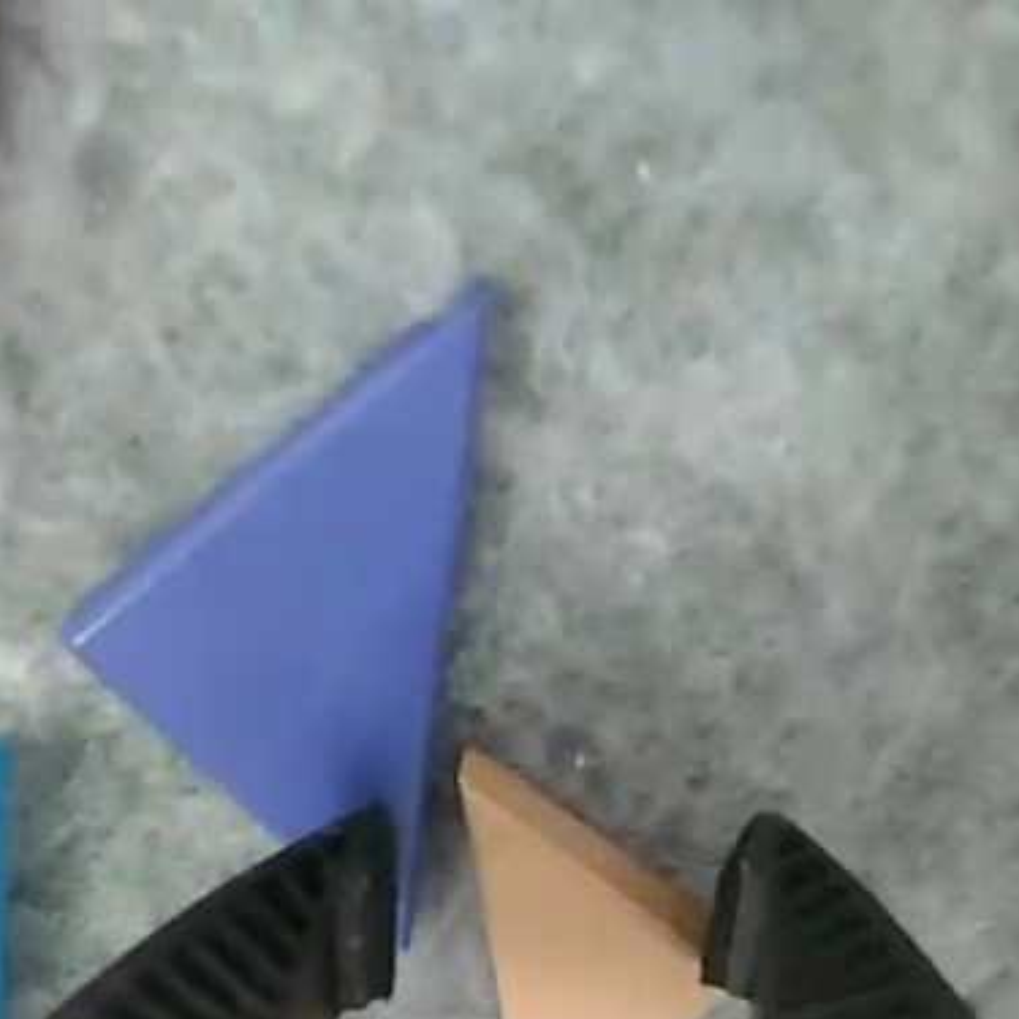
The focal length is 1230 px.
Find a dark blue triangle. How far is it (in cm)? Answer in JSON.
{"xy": [275, 631], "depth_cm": 11.1}
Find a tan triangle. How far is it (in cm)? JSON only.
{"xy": [596, 938], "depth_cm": 12.3}
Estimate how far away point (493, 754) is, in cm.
12.1
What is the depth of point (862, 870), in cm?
12.1
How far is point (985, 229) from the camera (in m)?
0.098
